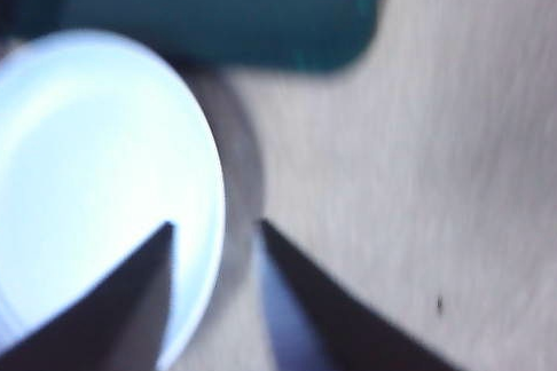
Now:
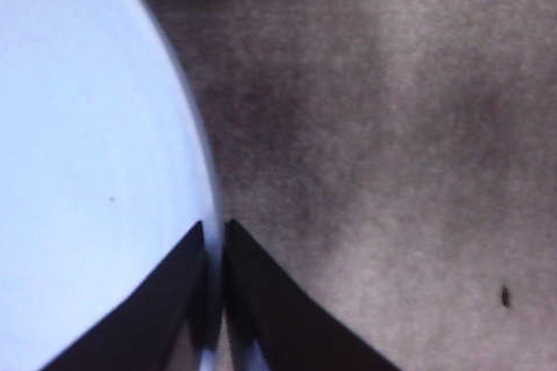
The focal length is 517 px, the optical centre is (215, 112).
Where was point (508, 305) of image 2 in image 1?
[441, 311]
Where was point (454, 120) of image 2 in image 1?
[411, 188]
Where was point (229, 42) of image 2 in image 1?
[265, 123]
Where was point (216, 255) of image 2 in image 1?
on the gripper
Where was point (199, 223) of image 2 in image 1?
on the gripper
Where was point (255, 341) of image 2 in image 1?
on the gripper
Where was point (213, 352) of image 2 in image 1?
on the gripper
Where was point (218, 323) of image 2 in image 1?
on the gripper
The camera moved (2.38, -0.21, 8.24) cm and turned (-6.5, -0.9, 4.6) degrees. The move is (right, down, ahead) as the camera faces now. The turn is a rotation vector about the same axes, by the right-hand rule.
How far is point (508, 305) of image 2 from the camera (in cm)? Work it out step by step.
Same point in image 1: (441, 311)
Lens distortion: small
Corrected for the turn = (441, 311) rotated by (6.5, 0.9, -4.6) degrees = (455, 229)
Shift in y = 229 - 305 = -76 px
Pixels from centre = 229 - 112 = 117 px
Depth = (focal length * move down - pixels from centre * move ahead) / shift = (517 * (-0.21) - 117 * 8.24) / (-76) = (-108.57 - 964.08) / (-76) = -1072.65 / (-76) = 14.1 cm
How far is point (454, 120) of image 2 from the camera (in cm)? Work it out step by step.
Same point in image 1: (411, 188)
Lens distortion: small
Corrected for the turn = (411, 188) rotated by (6.5, 0.9, -4.6) degrees = (422, 113)
Shift in x = 422 - 454 = -32 px
Pixels from centre = 422 - 215 = 207 px
Depth = (focal length * move right - pixels from centre * move ahead) / shift = (517 * 2.38 - 207 * 8.24) / (-32) = (1230.46 - 1705.68) / (-32) = -475.22 / (-32) = 14.9 cm
